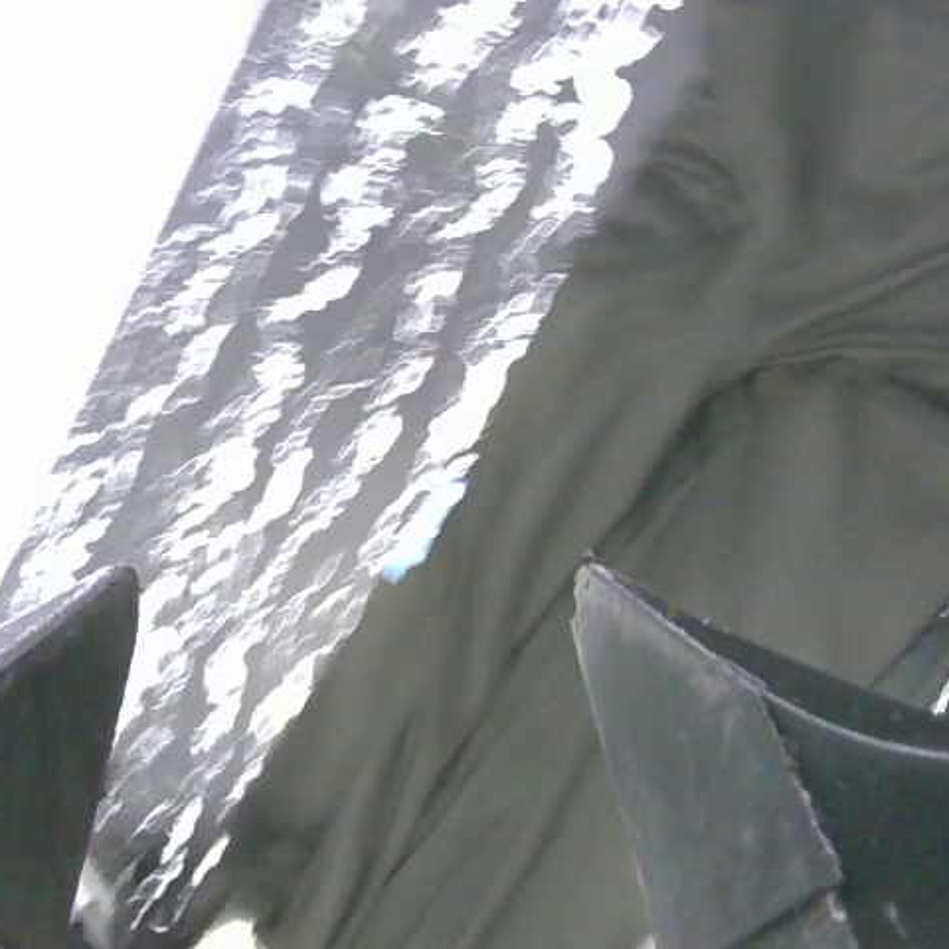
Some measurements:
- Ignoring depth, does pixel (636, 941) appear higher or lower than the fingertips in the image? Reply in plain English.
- In the image, pixel (636, 941) appears lower than the fingertips.
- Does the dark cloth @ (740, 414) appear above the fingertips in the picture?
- Yes.
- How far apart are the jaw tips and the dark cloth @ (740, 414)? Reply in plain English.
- Straight-line range from the fingertips to the dark cloth: 10 inches.
